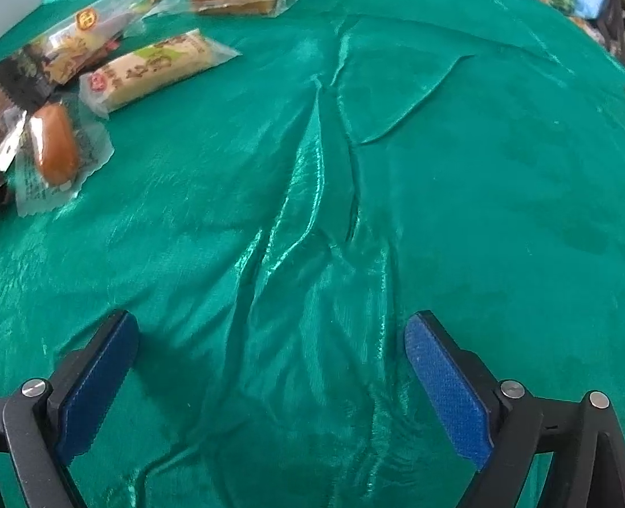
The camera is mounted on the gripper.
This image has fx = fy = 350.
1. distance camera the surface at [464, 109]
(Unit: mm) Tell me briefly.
The surface at [464, 109] is at a depth of 197 mm.
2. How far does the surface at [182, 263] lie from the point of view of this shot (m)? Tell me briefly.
The range from the camera to the surface at [182, 263] is 0.130 m.
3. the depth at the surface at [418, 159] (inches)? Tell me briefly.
Along the camera's viewing axis, the surface at [418, 159] is 6.6 in out.
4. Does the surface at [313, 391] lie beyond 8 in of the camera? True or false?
False.
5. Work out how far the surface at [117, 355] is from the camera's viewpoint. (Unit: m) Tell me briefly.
The surface at [117, 355] appears at a camera distance of 0.095 m.
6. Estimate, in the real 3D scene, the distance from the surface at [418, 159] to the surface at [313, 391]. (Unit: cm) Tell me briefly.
Going straight from the surface at [418, 159] to the surface at [313, 391] covers 12.1 cm.
